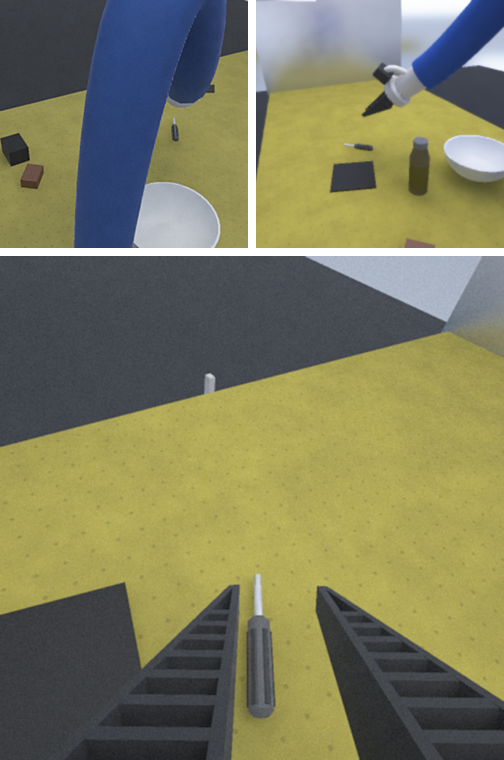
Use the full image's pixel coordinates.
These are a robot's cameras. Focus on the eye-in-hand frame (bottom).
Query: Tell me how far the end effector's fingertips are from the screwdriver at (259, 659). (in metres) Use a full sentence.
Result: Measured from the fingertips, the screwdriver at (259, 659) is 0.109 m away.
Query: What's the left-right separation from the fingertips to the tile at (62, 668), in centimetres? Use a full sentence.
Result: Measured left/right from the fingertips, the tile at (62, 668) sits 11.8 cm to the left.
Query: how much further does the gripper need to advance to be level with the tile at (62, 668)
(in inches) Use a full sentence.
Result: Counting only the direction the gripper points, the tile at (62, 668) is ahead of the jaw tips by 2.7 in.
